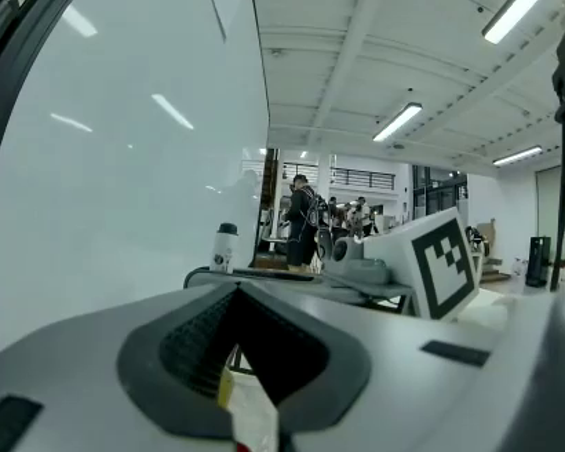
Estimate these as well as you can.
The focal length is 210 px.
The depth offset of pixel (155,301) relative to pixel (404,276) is -42 millimeters.
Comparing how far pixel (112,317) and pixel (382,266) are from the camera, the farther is pixel (382,266).
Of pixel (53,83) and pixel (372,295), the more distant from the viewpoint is pixel (372,295).
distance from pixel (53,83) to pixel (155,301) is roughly 123 millimeters
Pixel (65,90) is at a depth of 57 millimeters.
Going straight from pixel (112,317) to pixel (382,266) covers 147 millimeters.
